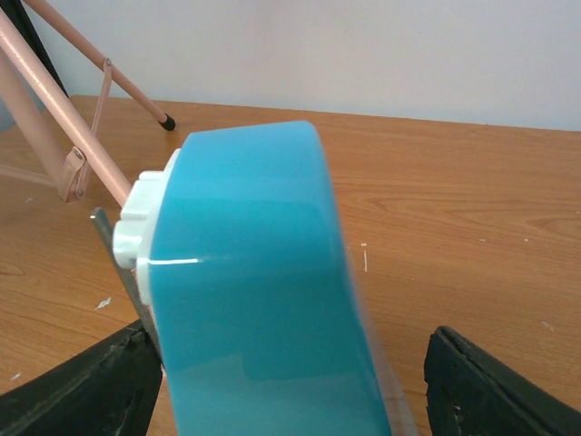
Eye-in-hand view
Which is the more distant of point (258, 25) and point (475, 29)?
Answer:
point (258, 25)
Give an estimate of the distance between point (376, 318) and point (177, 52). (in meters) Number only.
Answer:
0.507
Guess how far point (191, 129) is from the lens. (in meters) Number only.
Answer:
0.518
